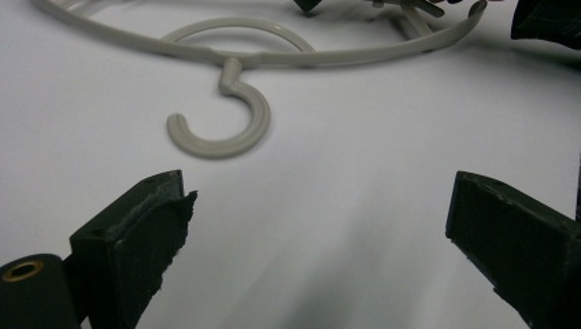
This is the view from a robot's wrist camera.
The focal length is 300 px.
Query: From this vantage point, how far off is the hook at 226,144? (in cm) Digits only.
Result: 19.0
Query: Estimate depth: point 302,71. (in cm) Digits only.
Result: 24.7
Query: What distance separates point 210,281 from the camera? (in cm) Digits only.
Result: 14.0
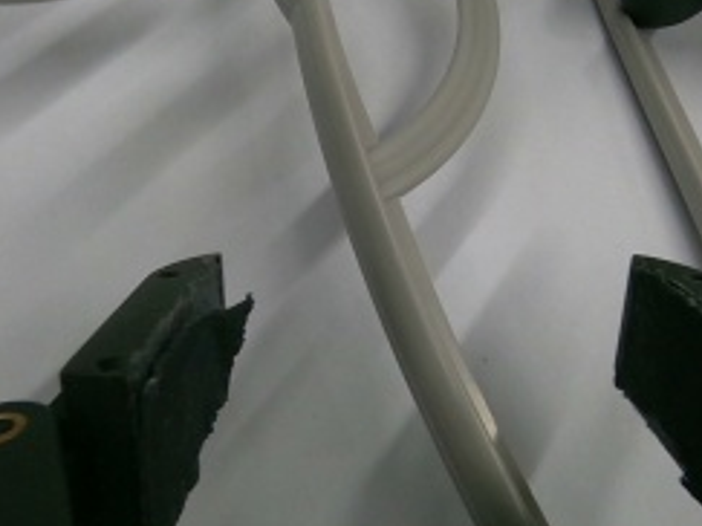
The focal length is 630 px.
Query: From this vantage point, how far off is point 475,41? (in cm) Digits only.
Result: 16.2
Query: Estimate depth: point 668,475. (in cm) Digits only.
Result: 12.2
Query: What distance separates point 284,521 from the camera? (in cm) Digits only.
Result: 11.0
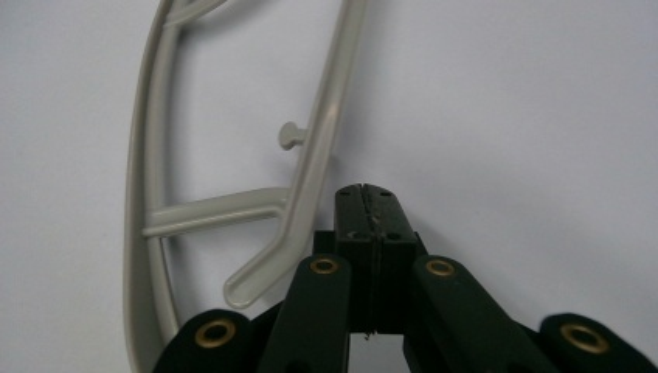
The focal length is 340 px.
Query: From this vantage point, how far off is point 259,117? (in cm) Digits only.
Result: 15.3
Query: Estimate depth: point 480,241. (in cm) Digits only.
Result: 12.7
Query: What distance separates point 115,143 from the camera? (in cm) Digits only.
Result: 14.9
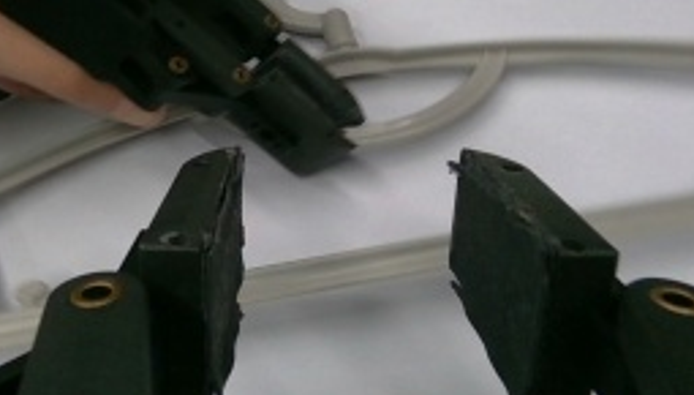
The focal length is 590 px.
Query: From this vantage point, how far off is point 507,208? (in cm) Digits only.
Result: 8.4
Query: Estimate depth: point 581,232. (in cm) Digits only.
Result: 7.8
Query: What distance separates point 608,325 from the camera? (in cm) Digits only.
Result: 7.4
